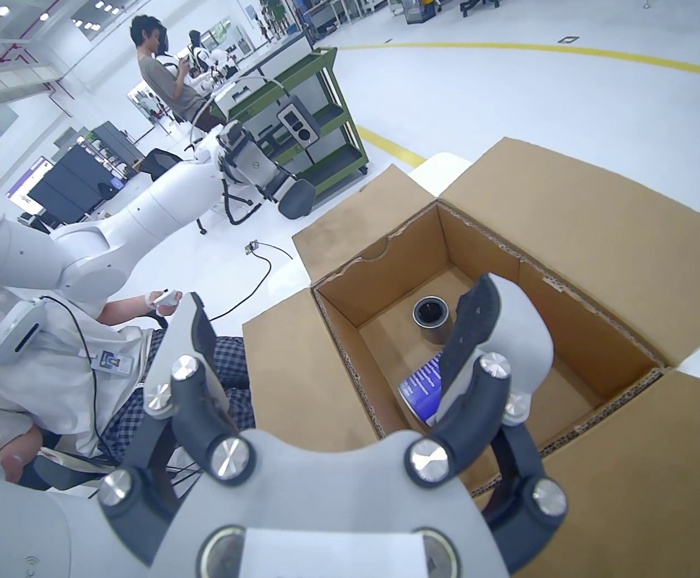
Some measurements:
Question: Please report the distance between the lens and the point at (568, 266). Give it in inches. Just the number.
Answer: 9.8

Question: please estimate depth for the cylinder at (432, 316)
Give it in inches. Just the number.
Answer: 16.0

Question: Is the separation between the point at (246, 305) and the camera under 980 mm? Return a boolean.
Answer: False

